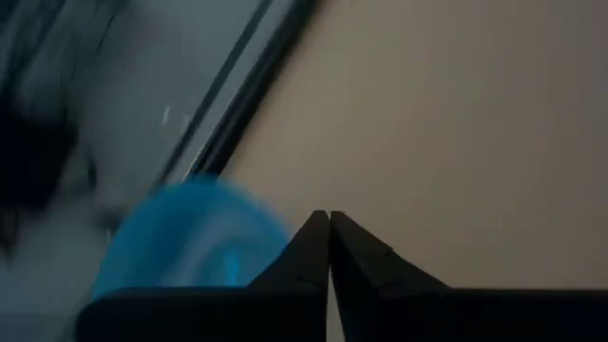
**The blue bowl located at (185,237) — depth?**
approximately 10.9 inches

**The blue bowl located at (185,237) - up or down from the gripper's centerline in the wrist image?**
down

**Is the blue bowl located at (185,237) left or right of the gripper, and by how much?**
4.7 inches to the left

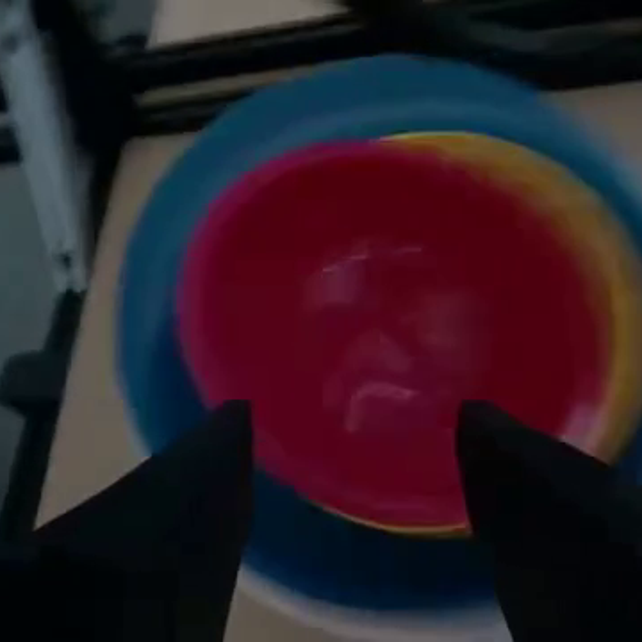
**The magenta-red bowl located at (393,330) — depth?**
approximately 6.3 inches

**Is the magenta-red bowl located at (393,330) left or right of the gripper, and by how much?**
0.6 inches to the right

